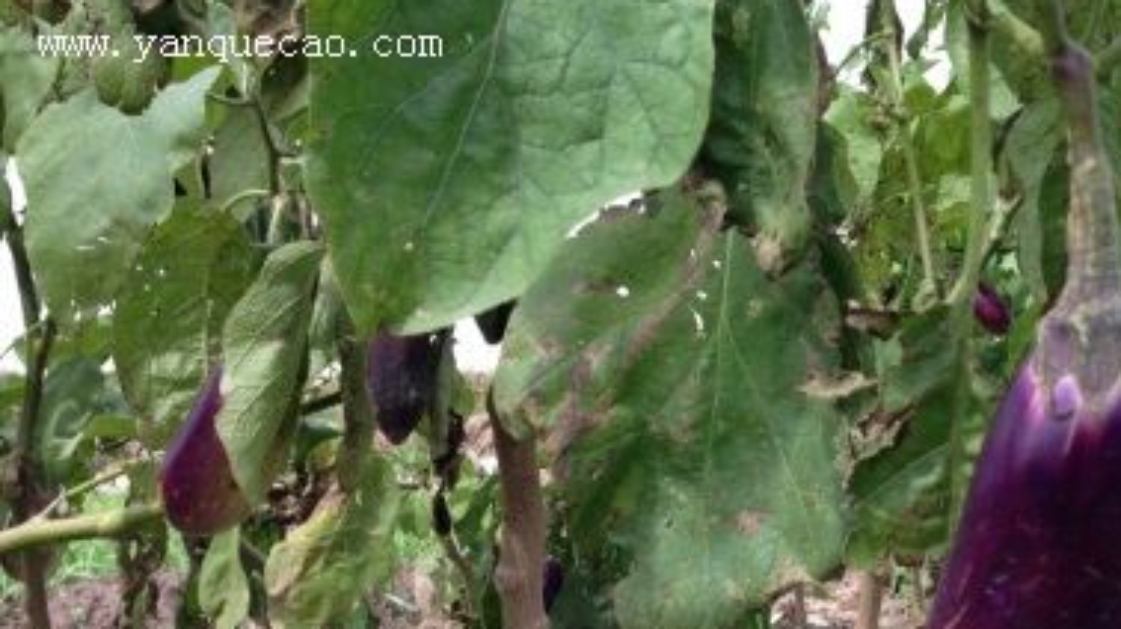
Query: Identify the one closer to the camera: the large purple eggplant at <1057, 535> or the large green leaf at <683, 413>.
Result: The large purple eggplant
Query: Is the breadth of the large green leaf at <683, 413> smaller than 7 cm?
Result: Nope
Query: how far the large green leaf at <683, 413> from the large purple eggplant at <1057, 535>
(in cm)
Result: 31.3 cm
